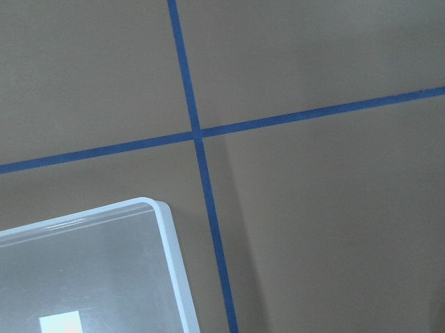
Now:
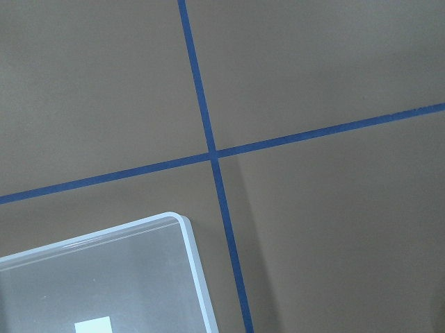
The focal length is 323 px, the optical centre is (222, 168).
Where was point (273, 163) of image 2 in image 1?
[265, 145]
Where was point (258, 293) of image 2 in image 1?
[243, 289]
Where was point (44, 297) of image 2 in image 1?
[5, 288]
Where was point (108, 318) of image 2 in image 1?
[77, 312]
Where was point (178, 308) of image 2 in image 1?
[154, 303]
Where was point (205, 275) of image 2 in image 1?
[185, 267]
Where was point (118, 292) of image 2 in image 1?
[88, 284]
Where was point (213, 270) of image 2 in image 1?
[194, 263]
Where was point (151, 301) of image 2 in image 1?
[124, 295]
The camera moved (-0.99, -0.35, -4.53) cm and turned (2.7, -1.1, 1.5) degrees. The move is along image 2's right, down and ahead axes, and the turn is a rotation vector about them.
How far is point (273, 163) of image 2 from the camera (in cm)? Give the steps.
In image 1: (265, 145)
Lens distortion: small
Corrected for the turn = (265, 145) rotated by (-2.7, 1.1, -1.5) degrees = (271, 159)
Parallax in y = 159 - 163 = -4 px, too small to triangulate
Depth by eye ≈ 41.2 cm
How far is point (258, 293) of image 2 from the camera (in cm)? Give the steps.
In image 1: (243, 289)
Lens distortion: small
Corrected for the turn = (243, 289) rotated by (-2.7, 1.1, -1.5) degrees = (253, 306)
Parallax in y = 306 - 293 = 13 px
Pixels from centre = 306 - 168 = 138 px
Depth = (focal length · move down - pixels from centre · move ahead) / parallax = (323 · (-0.35) - 138 · (-4.53)) / 13 = (-113.05 - (-625.14)) / 13 = 512.09 / 13 = 39.4 cm
